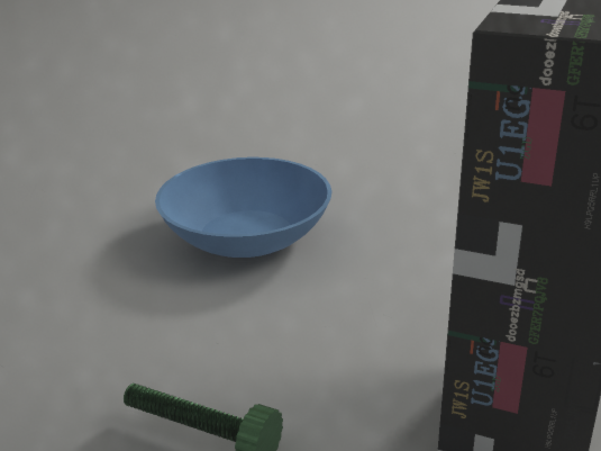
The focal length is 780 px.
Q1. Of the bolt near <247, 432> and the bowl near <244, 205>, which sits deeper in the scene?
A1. the bowl

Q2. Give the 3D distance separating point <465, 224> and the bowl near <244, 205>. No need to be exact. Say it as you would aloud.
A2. thirty centimetres

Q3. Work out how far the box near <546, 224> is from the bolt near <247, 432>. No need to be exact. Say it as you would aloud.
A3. sixteen centimetres

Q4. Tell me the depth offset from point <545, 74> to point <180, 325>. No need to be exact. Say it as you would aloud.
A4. twenty centimetres

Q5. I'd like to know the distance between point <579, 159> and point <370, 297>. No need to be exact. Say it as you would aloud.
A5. twenty-three centimetres

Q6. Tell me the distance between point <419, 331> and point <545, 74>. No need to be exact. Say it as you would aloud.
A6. twenty-two centimetres

